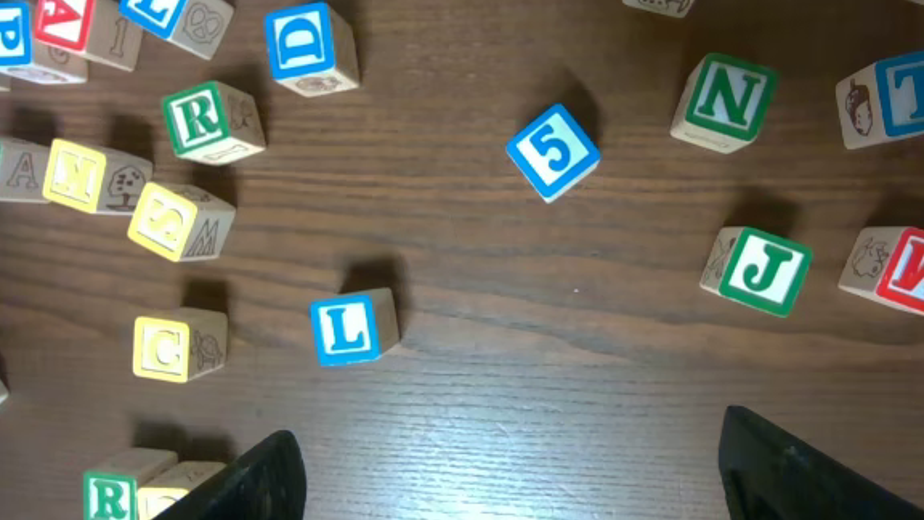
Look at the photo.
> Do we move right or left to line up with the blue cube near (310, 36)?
Confirmed: left.
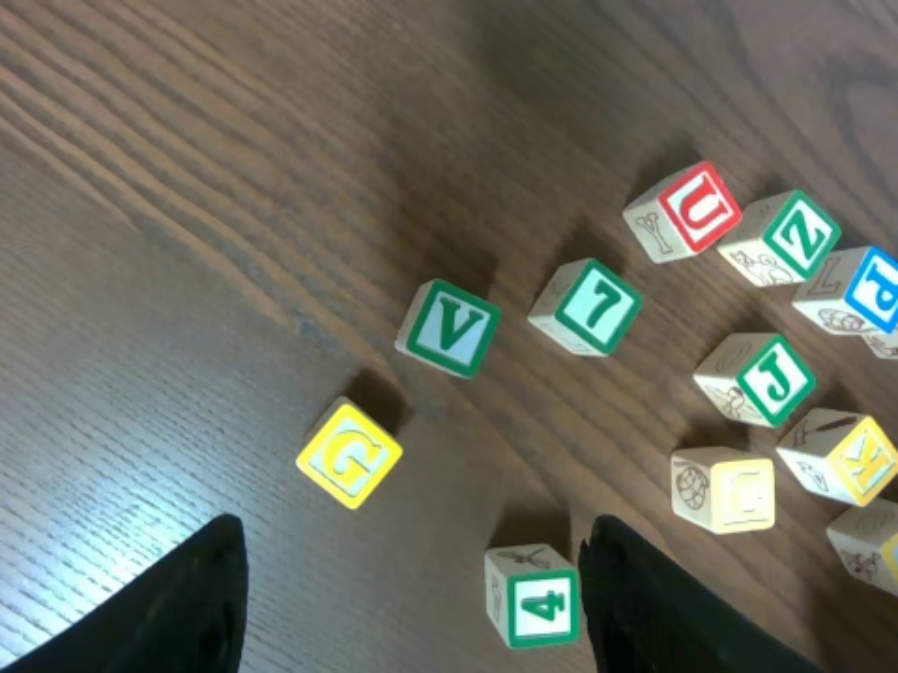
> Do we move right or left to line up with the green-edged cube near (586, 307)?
Confirmed: right.
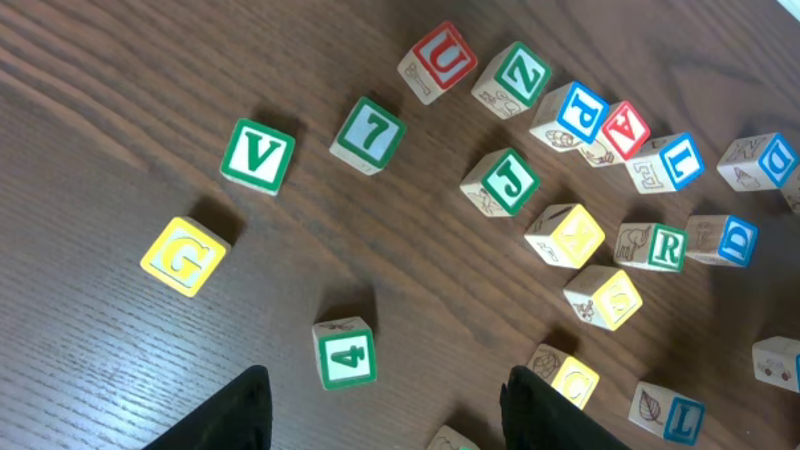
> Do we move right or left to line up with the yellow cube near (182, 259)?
Confirmed: left.
